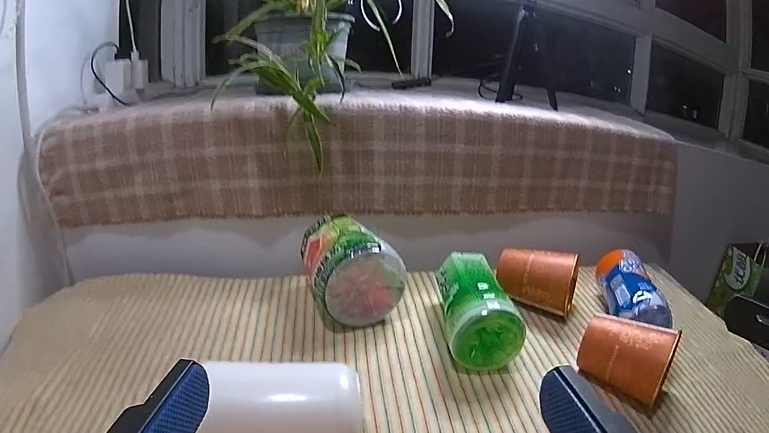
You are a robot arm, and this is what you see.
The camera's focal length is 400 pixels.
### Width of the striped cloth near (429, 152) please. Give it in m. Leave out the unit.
0.144

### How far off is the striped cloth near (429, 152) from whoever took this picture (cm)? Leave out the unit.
45.3

